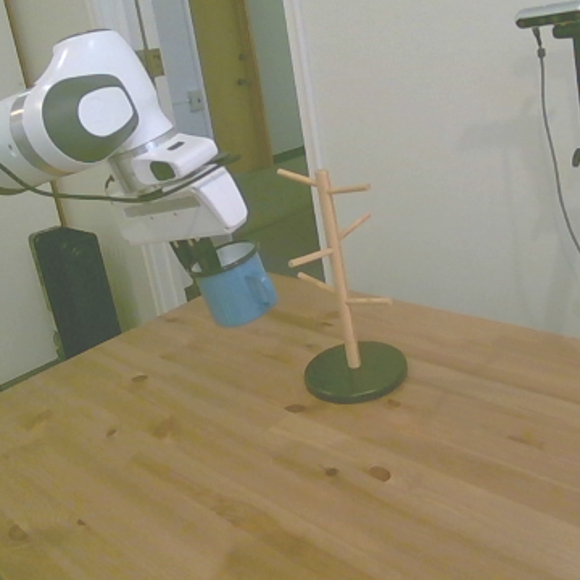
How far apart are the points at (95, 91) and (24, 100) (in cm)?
6.5
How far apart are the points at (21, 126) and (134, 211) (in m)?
0.20
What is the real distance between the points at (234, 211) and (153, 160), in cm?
10.3
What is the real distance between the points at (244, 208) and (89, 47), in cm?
23.4
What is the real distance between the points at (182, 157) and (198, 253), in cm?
13.8
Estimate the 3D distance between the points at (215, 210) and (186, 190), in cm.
4.3
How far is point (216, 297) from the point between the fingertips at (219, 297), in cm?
1.6
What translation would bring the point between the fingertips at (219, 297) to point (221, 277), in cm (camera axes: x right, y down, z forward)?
0.4, -2.6, -1.0
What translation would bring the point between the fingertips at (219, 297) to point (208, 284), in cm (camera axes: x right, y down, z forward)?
-1.0, -1.9, -2.1
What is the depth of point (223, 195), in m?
0.71
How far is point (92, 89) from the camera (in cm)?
62.5
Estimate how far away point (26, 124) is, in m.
0.61
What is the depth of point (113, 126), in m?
0.64
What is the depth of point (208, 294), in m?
0.80
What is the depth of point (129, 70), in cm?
69.3
